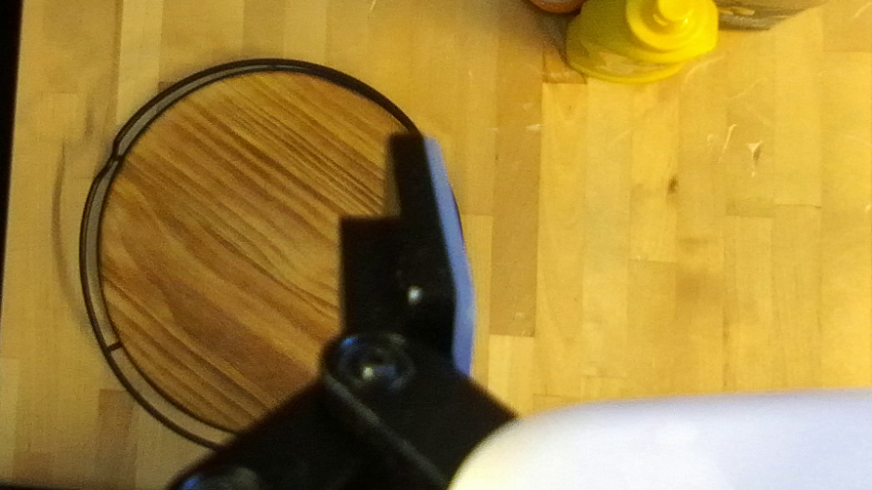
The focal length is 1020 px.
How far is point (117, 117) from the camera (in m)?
0.696
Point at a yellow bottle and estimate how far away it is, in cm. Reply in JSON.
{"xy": [644, 25], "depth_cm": 51.7}
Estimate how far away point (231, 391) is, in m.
0.643
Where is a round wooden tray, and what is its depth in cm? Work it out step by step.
Pixel: (247, 161)
Opposite edges: (152, 413), (292, 61)
Apparent span = √((292 − 152)² + (413 − 61)²) = 379 px
True span ≈ 24.1 cm
Depth = focal length × true span / apparent span = 1020 × 24.1 / 379 = 64.9 cm
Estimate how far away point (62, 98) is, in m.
0.703
